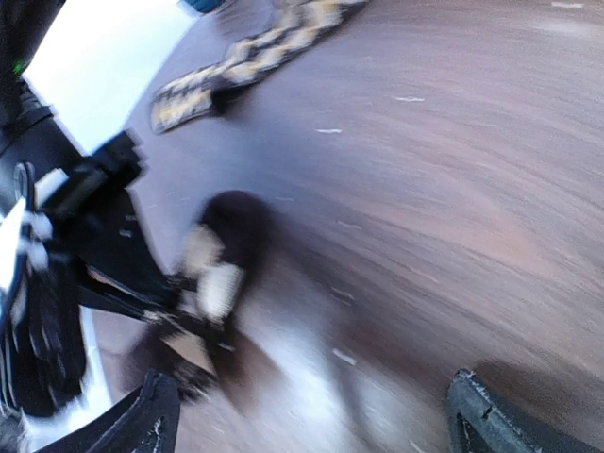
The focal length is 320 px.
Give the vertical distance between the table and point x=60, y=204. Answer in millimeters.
100 mm.
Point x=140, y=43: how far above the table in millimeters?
47 mm.
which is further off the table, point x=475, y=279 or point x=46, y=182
Point x=46, y=182.
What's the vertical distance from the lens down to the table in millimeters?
118 mm.
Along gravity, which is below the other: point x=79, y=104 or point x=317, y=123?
Point x=317, y=123.
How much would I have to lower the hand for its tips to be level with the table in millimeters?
30 mm.
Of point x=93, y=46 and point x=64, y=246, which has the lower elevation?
Point x=64, y=246.
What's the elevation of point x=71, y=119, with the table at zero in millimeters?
86 mm.
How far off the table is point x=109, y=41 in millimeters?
103 mm.
